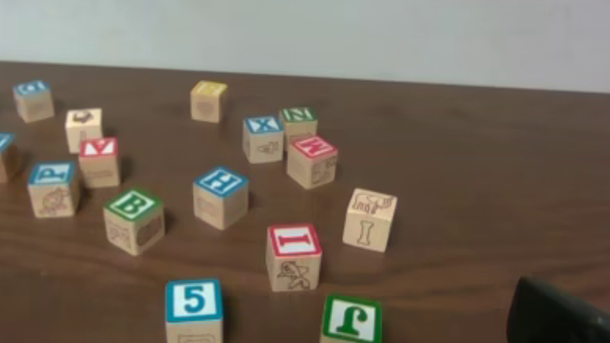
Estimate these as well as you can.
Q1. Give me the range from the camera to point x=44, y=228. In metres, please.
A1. 0.351

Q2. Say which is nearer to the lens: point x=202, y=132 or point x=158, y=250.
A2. point x=158, y=250

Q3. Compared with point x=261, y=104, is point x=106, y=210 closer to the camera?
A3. Yes.

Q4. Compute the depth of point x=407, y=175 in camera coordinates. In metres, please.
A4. 0.453

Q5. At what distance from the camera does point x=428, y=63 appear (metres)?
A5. 0.606

